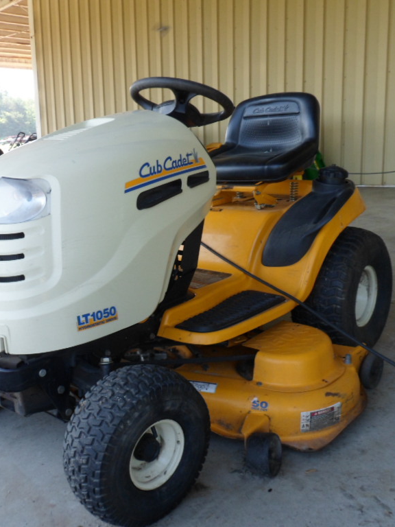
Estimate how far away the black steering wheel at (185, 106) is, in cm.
186.5
